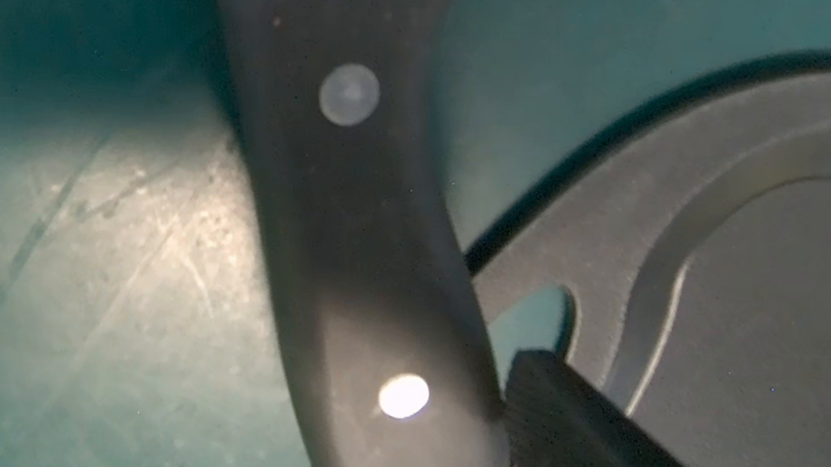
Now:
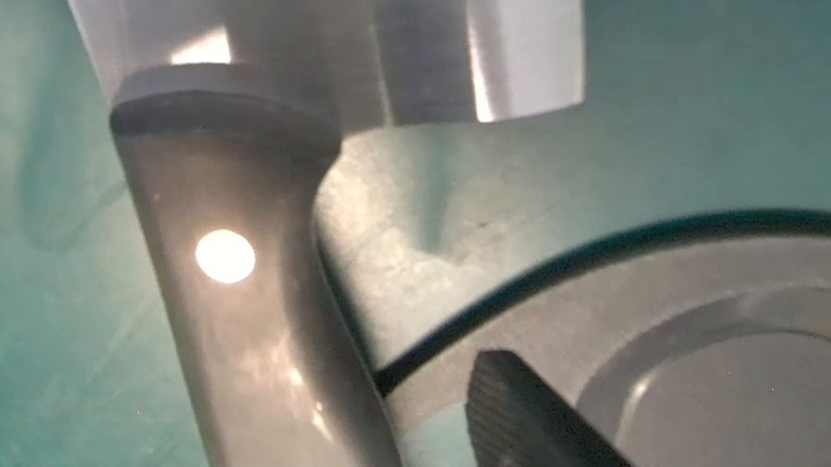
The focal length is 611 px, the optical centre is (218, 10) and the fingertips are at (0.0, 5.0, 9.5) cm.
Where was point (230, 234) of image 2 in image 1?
[355, 66]
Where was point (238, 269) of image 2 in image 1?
[360, 108]
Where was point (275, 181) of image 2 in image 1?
out of view
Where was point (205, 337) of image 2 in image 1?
[316, 198]
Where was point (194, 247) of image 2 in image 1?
[315, 84]
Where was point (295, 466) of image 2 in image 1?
[402, 361]
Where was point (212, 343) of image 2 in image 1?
[322, 206]
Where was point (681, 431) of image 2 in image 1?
[722, 302]
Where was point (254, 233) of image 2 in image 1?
[382, 63]
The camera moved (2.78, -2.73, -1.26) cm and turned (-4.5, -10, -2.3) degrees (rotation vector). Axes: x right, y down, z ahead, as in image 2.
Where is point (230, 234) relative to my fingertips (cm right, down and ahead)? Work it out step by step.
In image 1: (355, 66)
Lens distortion: small
With the camera's turn undone = (355, 66) rotated by (4.5, 10, 2.3) degrees = (470, 27)
Disparity in x = 470 - 230 = 240 px
Pixels from centre = 470 - 218 = 252 px
Depth = (focal length × move right - pixels from centre × move ahead) / disparity = (611 × 2.78 - 252 × (-1.26)) / 240 = (1698.58 - (-317.52)) / 240 = 2016.1 / 240 = 8.4 cm
Right of the camera ≈ 0.2 cm
Down from the camera ≈ 2.9 cm
From the fingertips = (right, down, depth) - fingertips = (0.2, 2.9, 8.4) - (0.0, 5.0, 9.5) = (0.2, -2.1, -1.1) cm
Is that point where the fingertips would close? no
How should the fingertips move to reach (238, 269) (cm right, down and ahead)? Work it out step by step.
In image 1: (360, 108)
Lens distortion: small
With the camera's turn undone = (360, 108) rotated by (4.5, 10, 2.3) degrees = (473, 71)
Disparity in x = 473 - 238 = 235 px
Pixels from centre = 473 - 218 = 255 px
Depth = (focal length × move right - pixels from centre × move ahead) / disparity = (611 × 2.78 - 255 × (-1.26)) / 235 = (1698.58 - (-321.3)) / 235 = 2019.88 / 235 = 8.6 cm
Right of the camera ≈ 0.3 cm
Down from the camera ≈ 3.4 cm
From the fingertips = (right, down, depth) - fingertips = (0.3, 3.4, 8.6) - (0.0, 5.0, 9.5) = (0.3, -1.6, -0.9) cm
Is that point where the fingertips would close? no
